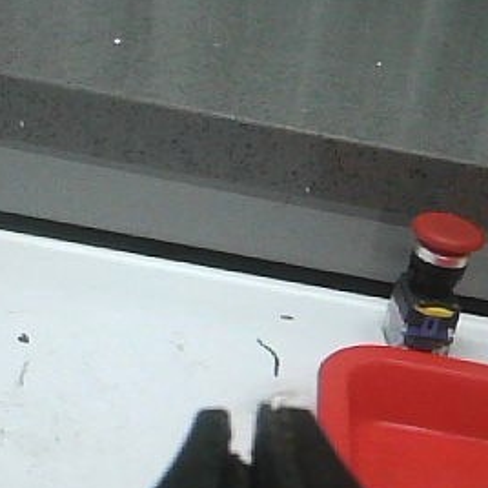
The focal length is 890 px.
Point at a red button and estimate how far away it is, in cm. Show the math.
Pixel: (448, 235)
Endpoints: (415, 229), (485, 240)
Size in pixels = sqrt((485 - 415)^2 + (240 - 229)^2) = 71 px
True size ≈ 3.6 cm
Distance = focal length * true size / size in pixels = 890 * 3.6 / 71 = 45.1 cm
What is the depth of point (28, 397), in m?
0.404
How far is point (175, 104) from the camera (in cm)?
50.6
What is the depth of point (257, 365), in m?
0.461
